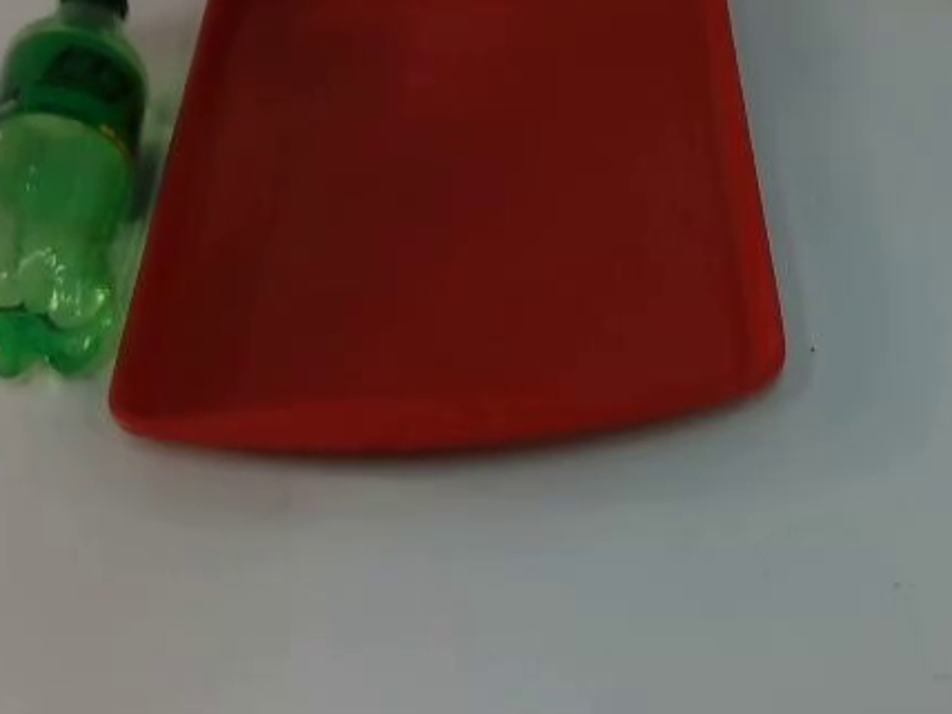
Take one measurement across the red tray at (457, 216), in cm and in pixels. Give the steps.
Physical span ~ 25.5 cm
Edges: (163, 194), (747, 130)
Span in pixels = sqrt((747 - 163)**2 + (194 - 130)**2) = 587 px
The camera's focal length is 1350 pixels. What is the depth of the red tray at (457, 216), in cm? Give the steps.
Depth = focal length * physical span / span in pixels = 1350 * 25.5 / 587 = 58.6 cm
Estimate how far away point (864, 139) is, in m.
0.610
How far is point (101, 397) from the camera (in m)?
0.527
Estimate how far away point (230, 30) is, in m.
0.675
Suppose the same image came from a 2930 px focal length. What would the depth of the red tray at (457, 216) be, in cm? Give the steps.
Depth = focal length * physical span / span in pixels = 2930 * 25.5 / 587 = 127.3 cm
